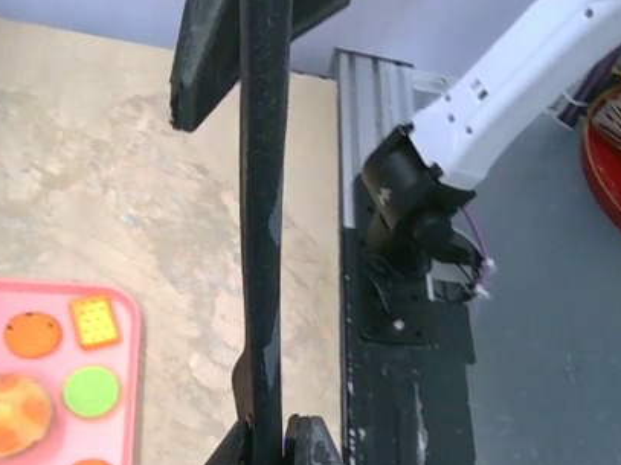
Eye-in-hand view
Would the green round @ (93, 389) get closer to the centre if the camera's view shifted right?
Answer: no
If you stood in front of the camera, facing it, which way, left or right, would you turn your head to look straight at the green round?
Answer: right
